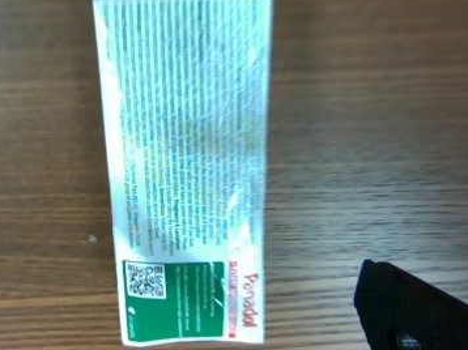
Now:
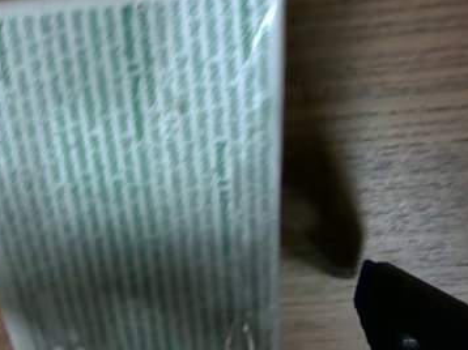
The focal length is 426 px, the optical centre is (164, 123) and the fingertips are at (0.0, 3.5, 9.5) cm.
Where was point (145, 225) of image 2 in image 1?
[198, 110]
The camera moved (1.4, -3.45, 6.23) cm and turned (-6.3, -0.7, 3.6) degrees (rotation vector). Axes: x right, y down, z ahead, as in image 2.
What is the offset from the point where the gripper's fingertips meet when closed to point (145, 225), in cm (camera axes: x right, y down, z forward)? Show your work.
In image 1: (198, 110)
Lens distortion: small
Without the rotation = (198, 110) rotated by (6.3, 0.7, -3.6) degrees = (201, 60)
Disparity in y = 60 - 225 = -165 px
Pixels from centre = 60 - 123 = -63 px
Depth = (focal length * move down - pixels from centre * move ahead) / disparity = (426 * (-3.45) - (-63) * 6.23) / (-165) = (-1469.7 - (-392.49)) / (-165) = -1077.21 / (-165) = 6.5 cm
Right of the camera = (x - centre x) * depth / focal length = (145 - 164) * 6.5 / 426 = -0.3 cm
Down from the camera = (y - centre y) * depth / focal length = (225 - 123) * 6.5 / 426 = 1.6 cm
From the fingertips = (right, down, depth) - fingertips = (-0.3, 1.6, 6.5) - (0.0, 3.5, 9.5) = (-0.3, -1.9, -3.0) cm
Is that point where the fingertips would close? no
